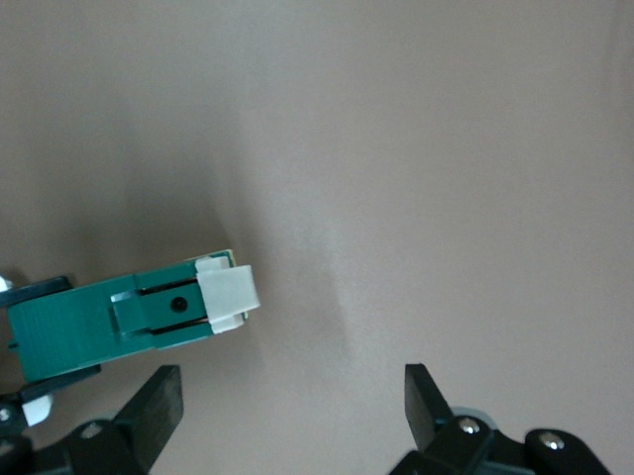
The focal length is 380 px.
Figure out the distance from the fingertips to the white slider at column 229, row 294. Measure in cm. Digits only.
5.7
